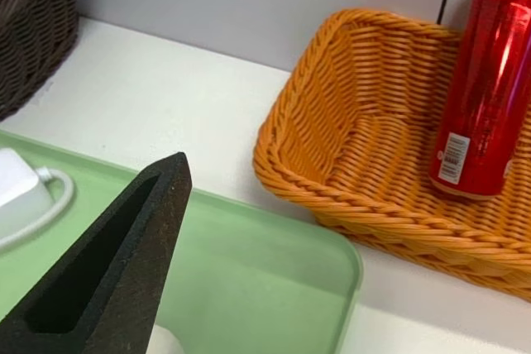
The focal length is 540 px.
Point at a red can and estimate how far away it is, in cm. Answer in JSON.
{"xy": [512, 6], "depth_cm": 34.4}
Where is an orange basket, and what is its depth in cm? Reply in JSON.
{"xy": [417, 223], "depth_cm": 30.5}
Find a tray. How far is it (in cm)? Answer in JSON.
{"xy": [262, 285], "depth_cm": 36.5}
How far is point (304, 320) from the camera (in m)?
0.353
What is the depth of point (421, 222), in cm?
30.5
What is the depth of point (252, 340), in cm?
34.1
